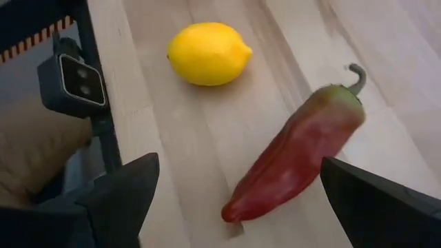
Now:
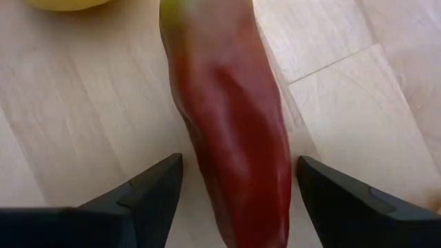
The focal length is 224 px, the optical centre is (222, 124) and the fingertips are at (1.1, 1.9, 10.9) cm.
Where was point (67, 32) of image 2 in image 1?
[202, 97]
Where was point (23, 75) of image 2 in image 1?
[174, 117]
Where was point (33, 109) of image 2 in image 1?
[176, 136]
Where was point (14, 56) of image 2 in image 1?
[170, 108]
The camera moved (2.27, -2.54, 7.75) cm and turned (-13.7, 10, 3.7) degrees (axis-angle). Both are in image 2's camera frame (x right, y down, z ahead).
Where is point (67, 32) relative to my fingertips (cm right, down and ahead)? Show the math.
Match in image 1: (202, 97)
Lens distortion: small
Without the rotation = (202, 97) rotated by (13.7, -10, -3.7) degrees = (155, 41)
Shift in x = 155 - 67 = 88 px
Pixels from centre = 155 - 222 = -67 px
Depth = (focal length * move right - pixels from centre * move ahead) / shift = (224 * 2.27 - (-67) * 7.75) / 88 = (508.48 - (-519.25)) / 88 = 1027.73 / 88 = 11.7 cm
Right of the camera = (x - centre x) * depth / focal length = (67 - 222) * 11.7 / 224 = -8.1 cm
Down from the camera = (y - centre y) * depth / focal length = (32 - 124) * 11.7 / 224 = -4.8 cm
From the fingertips = (right, down, depth) - fingertips = (-8.1, -4.8, 11.7) - (1.1, 1.9, 10.9) = (-9.2, -6.7, 0.8) cm
Between the fingers? no
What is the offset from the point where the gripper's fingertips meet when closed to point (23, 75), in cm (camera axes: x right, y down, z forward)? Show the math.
Match in image 1: (174, 117)
Lens distortion: small
Without the rotation = (174, 117) rotated by (13.7, -10, -3.7) degrees = (126, 65)
Shift in x = 126 - 23 = 103 px
Pixels from centre = 126 - 222 = -96 px
Depth = (focal length * move right - pixels from centre * move ahead) / shift = (224 * 2.27 - (-96) * 7.75) / 103 = (508.48 - (-744)) / 103 = 1252.48 / 103 = 12.2 cm
Right of the camera ~ -11.0 cm
Down from the camera ~ -2.7 cm
From the fingertips = (right, down, depth) - fingertips = (-11.0, -2.7, 12.2) - (1.1, 1.9, 10.9) = (-12.1, -4.6, 1.3) cm
Between the fingers? no
